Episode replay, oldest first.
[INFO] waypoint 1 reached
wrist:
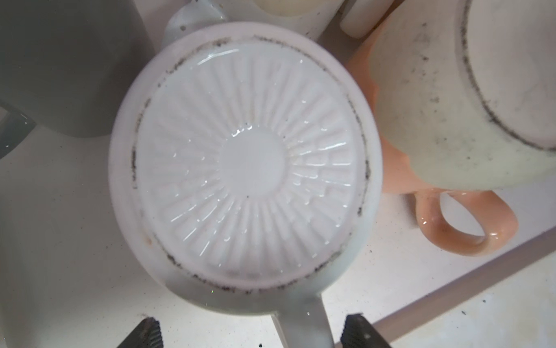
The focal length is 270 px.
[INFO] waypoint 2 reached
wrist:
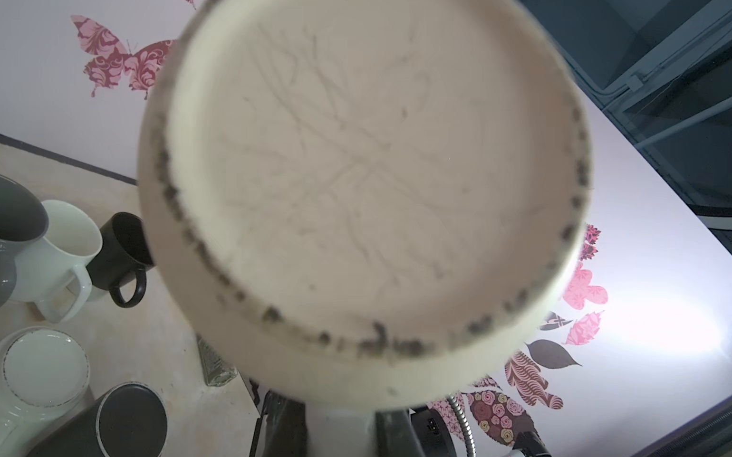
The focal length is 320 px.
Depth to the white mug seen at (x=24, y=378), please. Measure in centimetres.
Approximately 24.7 centimetres.
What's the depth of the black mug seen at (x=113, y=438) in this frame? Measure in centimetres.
Approximately 27.5 centimetres.
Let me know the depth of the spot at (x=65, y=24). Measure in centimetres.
Approximately 42.1 centimetres.
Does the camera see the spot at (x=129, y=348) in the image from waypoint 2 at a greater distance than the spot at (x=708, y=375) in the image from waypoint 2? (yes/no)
No.
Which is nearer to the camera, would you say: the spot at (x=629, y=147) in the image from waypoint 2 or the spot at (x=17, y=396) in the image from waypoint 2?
The spot at (x=17, y=396) in the image from waypoint 2.
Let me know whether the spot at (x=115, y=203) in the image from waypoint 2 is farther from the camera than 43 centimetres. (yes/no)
Yes.
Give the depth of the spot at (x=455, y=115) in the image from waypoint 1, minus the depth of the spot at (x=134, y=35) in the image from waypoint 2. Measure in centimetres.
-39.8 centimetres.
